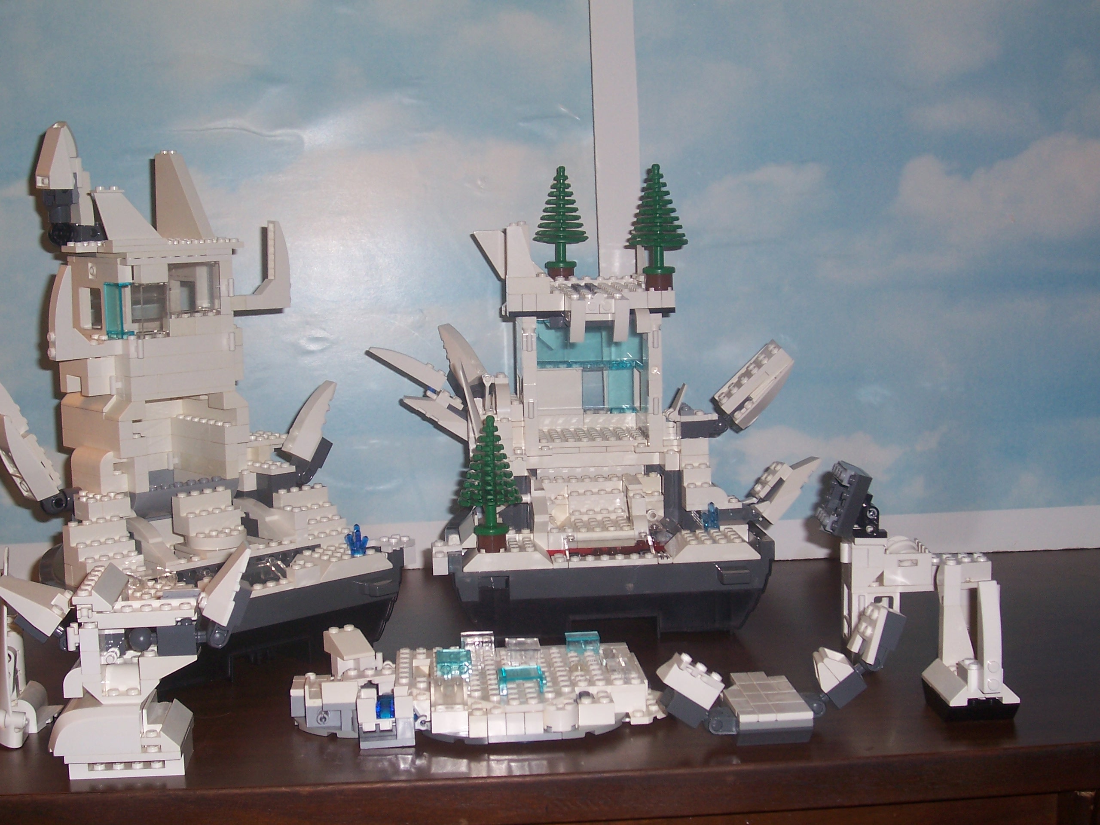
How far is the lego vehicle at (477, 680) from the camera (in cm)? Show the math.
Edges: (290, 687), (656, 699)
Physical span: about 16.8 cm
Span in the image = sqrt((656 - 290)^2 + (699 - 687)^2) = 366 px
Focal length: about 1680 px
Distance from the camera = focal length * physical span / span in the image = 1680 * 16.8 / 366 = 77.1 cm
